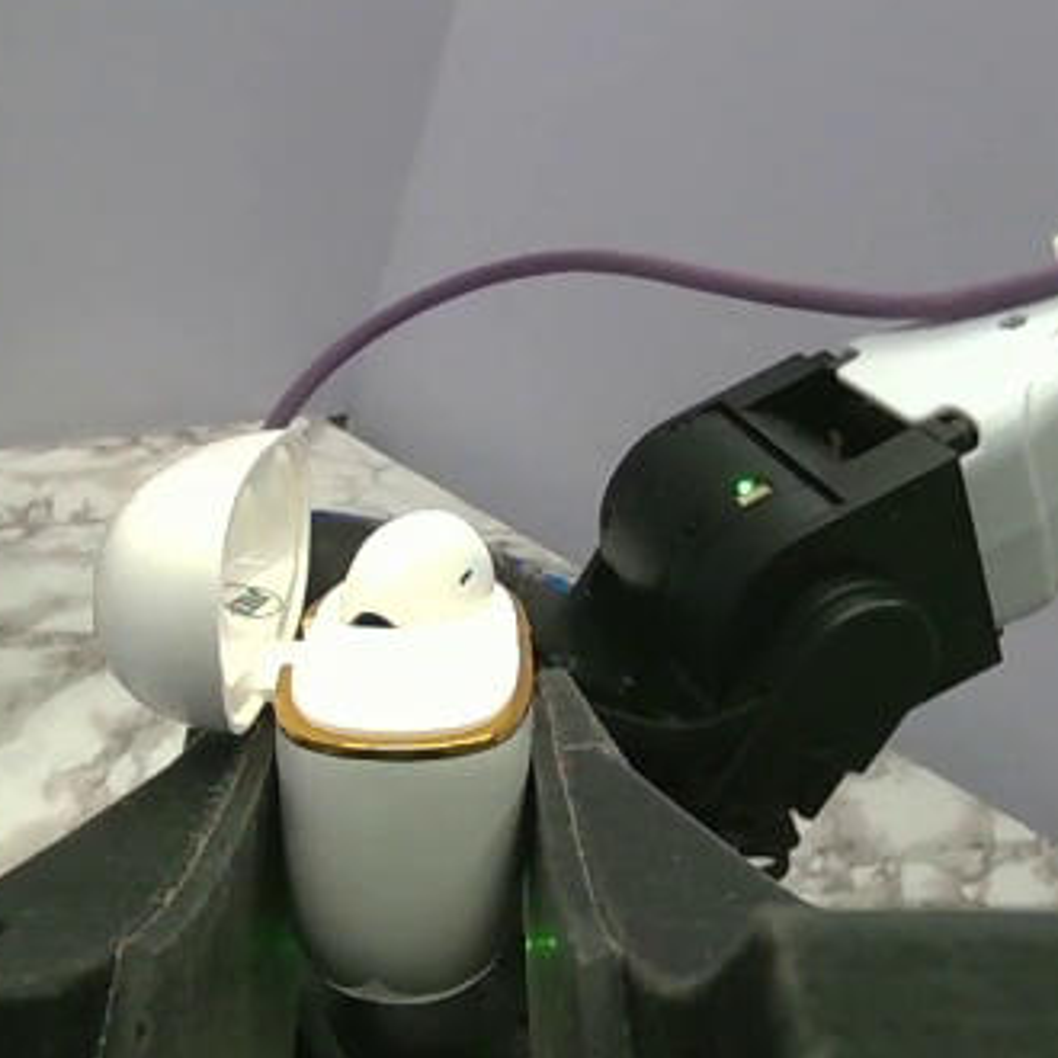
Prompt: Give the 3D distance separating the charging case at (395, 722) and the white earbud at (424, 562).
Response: approx. 0.025 metres

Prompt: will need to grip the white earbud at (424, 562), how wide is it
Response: approx. 0.015 metres

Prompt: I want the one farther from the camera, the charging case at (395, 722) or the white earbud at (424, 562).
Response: the white earbud

